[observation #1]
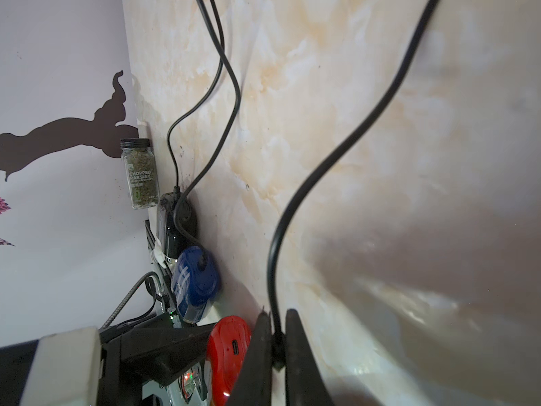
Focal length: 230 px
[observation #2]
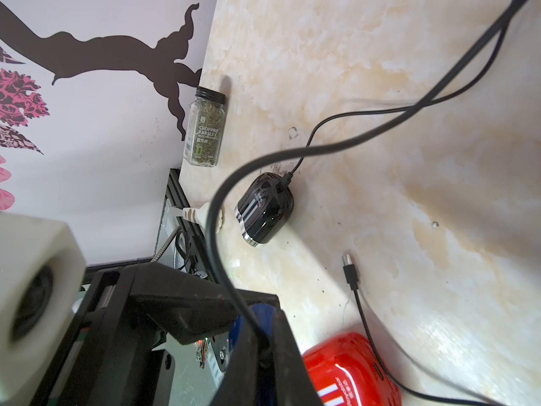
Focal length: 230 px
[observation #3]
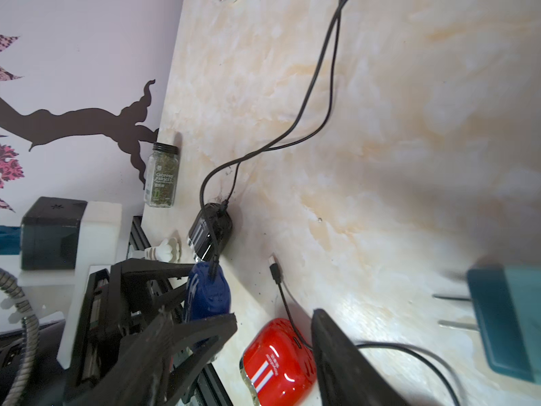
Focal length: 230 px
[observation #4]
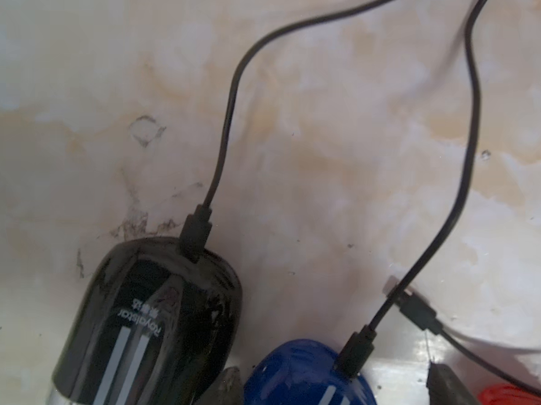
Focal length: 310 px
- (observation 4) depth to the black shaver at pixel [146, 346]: 110mm
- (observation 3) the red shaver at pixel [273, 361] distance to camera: 189mm
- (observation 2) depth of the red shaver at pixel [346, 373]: 154mm
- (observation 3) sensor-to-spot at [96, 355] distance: 136mm
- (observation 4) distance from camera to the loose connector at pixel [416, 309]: 114mm
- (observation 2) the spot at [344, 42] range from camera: 188mm
